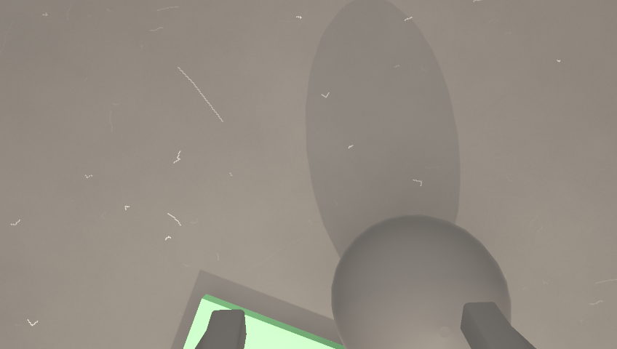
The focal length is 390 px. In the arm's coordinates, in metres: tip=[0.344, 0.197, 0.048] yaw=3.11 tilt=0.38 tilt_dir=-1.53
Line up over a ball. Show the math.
Ball: at (412, 285)
Spot straight below the gripper: (334, 250)
Offset right in the image ≈ 0.019 m
Offset up in the image ≈ 0.000 m
Image right, in the arm's axes = (cos(yaw), sin(yaw)) = (cos(3.11), sin(3.11)) = (-1.000, 0.032)
Image up, in the arm's axes = (-sin(yaw), cos(yaw)) = (-0.032, -1.000)
Move = offset right × image right + offset up × image up = 0.019 × (-1.000, 0.032) + 0.000 × (-0.032, -1.000) = (-0.019, 0.001) m
Goal = tip + move = (0.344, 0.197) + (-0.019, 0.001) = (0.325, 0.198) m
Length of the move = √((-0.019)² + 0.001²) = 0.019 m
Lined up already (within 0.02 m)? 0.019 < 0.02, so yes
